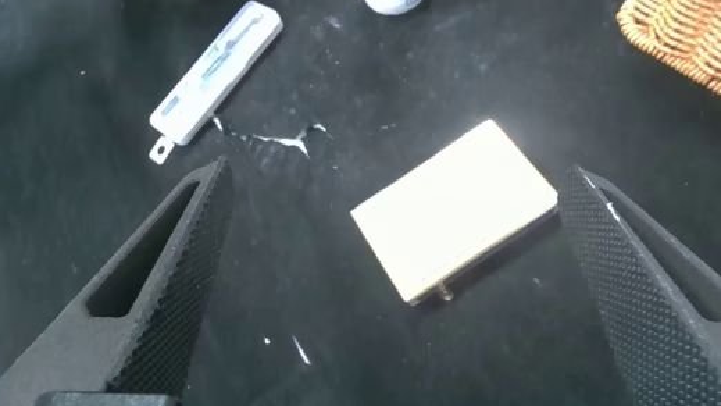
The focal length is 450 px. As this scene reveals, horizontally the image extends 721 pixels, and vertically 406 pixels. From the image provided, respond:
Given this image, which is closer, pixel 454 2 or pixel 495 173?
pixel 495 173

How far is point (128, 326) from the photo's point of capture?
77 millimetres

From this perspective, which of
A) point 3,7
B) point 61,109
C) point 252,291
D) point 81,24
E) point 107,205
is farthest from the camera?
point 3,7

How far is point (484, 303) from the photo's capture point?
0.785 ft

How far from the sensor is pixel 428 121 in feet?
0.944

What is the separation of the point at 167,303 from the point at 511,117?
0.775 ft

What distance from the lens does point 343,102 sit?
1.025 feet

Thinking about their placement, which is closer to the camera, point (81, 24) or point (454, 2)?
point (454, 2)

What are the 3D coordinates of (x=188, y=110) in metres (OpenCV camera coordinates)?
(-0.129, -0.069, 0.339)

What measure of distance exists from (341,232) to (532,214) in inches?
4.39

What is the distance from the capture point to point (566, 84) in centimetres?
26.9

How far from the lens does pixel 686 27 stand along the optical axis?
23.0 centimetres

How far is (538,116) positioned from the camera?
0.267 m

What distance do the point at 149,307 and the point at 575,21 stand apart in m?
0.296

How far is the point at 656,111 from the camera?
0.247 meters

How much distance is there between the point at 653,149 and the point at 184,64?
342 millimetres

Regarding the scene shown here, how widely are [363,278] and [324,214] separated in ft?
0.162

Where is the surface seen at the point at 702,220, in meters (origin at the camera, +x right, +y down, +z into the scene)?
(0.170, 0.009, 0.222)

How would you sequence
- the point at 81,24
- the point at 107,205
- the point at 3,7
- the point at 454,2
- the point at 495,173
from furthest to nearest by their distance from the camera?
1. the point at 3,7
2. the point at 81,24
3. the point at 107,205
4. the point at 454,2
5. the point at 495,173

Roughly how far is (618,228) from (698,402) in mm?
37

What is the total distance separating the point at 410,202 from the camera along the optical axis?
253 mm

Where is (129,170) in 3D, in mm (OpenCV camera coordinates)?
(-179, -25, 349)

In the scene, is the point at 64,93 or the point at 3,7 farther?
the point at 3,7
